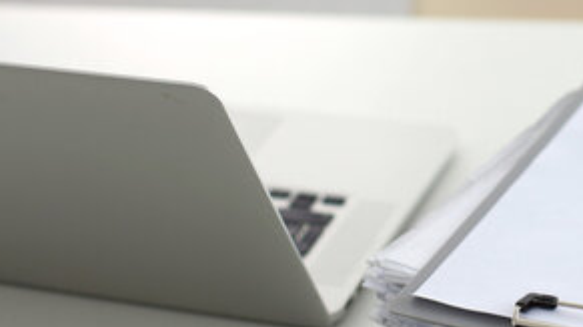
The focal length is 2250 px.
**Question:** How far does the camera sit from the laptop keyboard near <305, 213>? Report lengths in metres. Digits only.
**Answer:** 1.39

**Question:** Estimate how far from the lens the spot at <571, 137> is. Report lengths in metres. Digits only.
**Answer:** 1.34

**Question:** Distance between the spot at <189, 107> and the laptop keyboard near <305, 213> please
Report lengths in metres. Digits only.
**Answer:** 0.23

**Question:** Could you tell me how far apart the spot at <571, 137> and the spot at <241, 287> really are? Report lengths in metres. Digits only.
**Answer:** 0.22

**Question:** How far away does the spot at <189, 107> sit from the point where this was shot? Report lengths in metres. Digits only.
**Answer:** 1.17

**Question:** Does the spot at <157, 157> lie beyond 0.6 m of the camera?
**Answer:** Yes.

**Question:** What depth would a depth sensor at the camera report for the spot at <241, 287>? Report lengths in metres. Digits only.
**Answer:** 1.27

